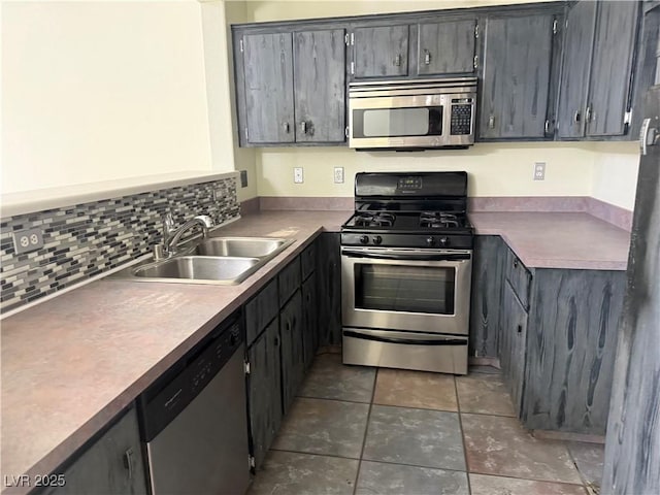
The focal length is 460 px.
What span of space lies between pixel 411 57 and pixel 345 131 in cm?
60

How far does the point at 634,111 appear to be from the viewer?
6.25 feet

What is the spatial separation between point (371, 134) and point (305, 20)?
843mm

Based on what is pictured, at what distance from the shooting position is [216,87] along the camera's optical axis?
305 cm

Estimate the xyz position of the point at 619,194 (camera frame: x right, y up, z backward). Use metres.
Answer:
(1.65, 0.30, -2.62)

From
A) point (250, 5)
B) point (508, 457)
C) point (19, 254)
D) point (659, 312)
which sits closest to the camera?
point (659, 312)

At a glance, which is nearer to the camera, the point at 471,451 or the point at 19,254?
the point at 19,254

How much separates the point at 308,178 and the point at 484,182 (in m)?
1.26

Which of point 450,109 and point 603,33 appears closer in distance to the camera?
point 603,33

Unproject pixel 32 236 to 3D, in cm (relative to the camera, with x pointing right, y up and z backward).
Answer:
(-98, 4, -151)

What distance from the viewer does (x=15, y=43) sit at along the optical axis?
10.8 feet

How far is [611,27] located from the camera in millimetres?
2100

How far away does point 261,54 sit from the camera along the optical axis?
119 inches

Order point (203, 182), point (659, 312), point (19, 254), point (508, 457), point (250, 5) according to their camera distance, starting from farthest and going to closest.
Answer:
1. point (250, 5)
2. point (203, 182)
3. point (508, 457)
4. point (19, 254)
5. point (659, 312)

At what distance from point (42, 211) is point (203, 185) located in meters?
1.17

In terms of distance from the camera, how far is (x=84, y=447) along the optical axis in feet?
3.06

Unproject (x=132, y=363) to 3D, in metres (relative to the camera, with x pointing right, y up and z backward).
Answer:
(-0.48, -0.28, -1.13)

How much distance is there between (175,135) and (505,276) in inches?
94.1

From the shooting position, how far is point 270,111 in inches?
121

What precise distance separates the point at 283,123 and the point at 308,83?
0.31 m

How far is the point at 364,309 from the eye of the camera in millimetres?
2850

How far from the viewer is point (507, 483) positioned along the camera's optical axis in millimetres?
1960

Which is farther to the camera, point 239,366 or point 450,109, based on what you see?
point 450,109
